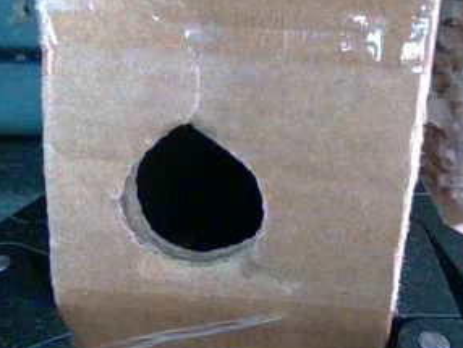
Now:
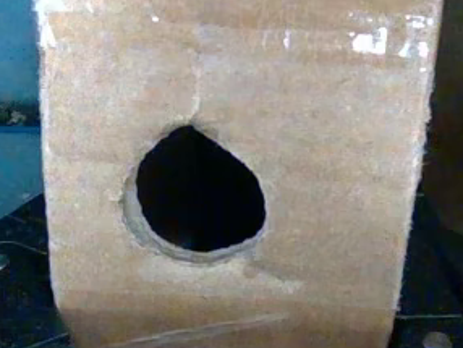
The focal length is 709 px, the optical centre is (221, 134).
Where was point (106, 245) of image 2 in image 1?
moved
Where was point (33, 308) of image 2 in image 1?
on the gripper
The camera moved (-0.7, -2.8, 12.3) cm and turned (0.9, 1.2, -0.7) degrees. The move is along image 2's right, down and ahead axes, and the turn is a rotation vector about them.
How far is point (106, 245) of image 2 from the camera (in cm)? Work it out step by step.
In image 1: it moved, so can't triangulate
Estimated depth ≈ 9.7 cm
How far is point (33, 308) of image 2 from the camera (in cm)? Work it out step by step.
In image 1: it moves with the camera, so can't triangulate
Estimated depth ≈ 10.0 cm
